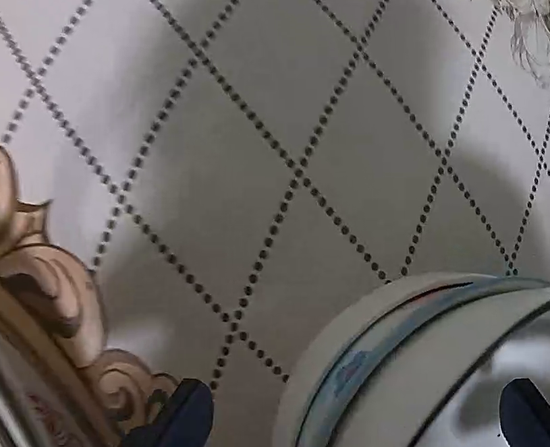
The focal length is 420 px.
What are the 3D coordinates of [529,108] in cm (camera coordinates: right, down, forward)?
(13.3, -6.6, 18.7)

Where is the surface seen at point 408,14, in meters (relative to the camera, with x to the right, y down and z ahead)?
(0.058, -0.102, 0.173)

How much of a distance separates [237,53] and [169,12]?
0.035 meters

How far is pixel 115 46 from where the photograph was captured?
5.76 inches

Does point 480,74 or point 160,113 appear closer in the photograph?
point 160,113

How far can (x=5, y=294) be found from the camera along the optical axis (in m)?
0.134

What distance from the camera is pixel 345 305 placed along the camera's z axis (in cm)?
16.1

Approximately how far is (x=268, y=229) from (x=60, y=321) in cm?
8.8

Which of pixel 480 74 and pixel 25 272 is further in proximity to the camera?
pixel 480 74

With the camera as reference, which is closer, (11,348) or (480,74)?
(11,348)

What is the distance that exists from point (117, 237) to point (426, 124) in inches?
5.35

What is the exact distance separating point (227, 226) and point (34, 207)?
0.076 meters

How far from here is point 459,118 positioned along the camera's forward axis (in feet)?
0.578

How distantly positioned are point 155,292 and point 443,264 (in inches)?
4.75

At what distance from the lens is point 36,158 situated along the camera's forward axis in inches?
5.47

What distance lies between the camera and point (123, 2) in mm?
147

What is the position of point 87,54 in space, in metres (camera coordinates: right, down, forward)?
(-0.077, -0.068, 0.144)

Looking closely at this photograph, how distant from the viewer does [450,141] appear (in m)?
0.175

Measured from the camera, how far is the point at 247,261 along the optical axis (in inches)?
6.07

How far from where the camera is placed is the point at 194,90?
0.500ft

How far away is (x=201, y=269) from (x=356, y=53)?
110mm
